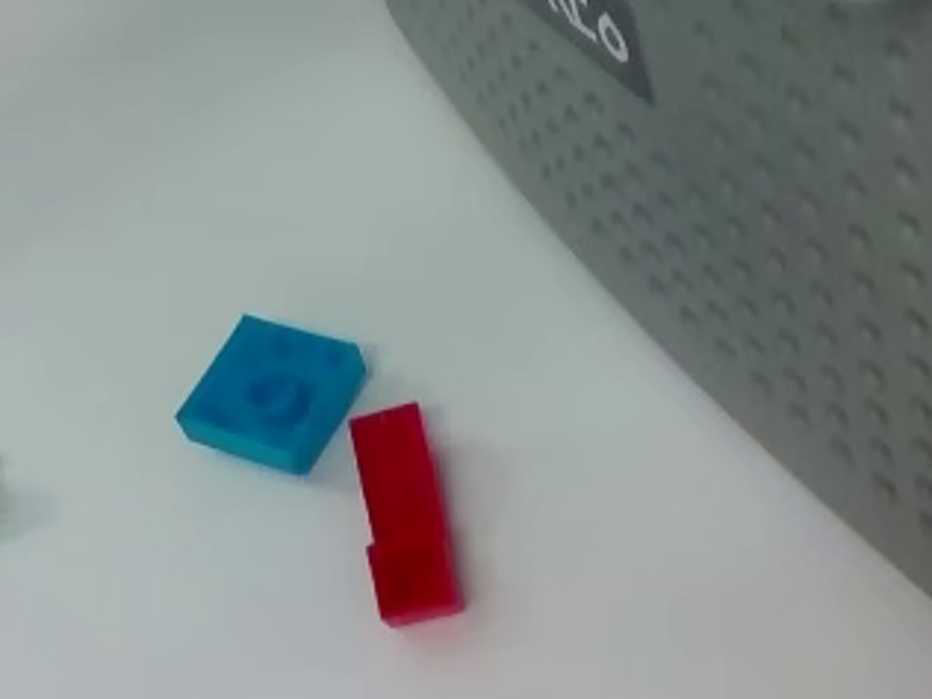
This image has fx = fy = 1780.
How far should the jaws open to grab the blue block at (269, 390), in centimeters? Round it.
~3cm
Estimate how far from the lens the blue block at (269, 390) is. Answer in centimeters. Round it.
~40cm
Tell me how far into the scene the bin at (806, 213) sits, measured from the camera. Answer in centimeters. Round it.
~26cm
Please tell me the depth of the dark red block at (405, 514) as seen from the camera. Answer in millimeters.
~367mm
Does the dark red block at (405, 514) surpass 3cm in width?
no
